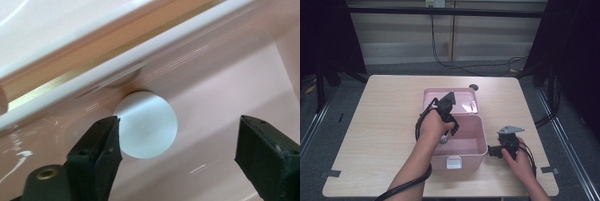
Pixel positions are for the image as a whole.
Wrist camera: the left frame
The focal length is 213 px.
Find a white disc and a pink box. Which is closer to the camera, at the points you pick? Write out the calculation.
White disc: at (146, 124), depth: about 12.7 cm
Pink box: at (225, 88), depth: about 18.7 cm
Comparison: 12.7 < 18.7
Answer: white disc
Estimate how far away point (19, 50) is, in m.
0.069
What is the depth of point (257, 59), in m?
0.187
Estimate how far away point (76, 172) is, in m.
0.068
